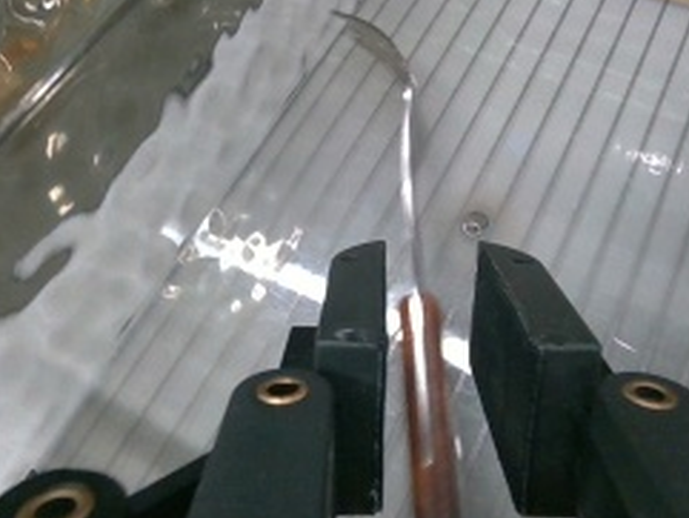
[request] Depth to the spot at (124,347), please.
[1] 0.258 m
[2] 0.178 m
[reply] 2
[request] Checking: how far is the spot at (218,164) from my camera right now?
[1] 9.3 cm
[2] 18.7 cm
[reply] 2
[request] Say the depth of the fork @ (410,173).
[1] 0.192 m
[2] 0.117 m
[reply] 1
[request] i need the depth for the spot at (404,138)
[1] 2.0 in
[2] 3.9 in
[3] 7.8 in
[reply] 3
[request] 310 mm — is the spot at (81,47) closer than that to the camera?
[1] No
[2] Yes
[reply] 2
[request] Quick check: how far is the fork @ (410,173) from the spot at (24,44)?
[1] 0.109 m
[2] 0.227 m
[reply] 1
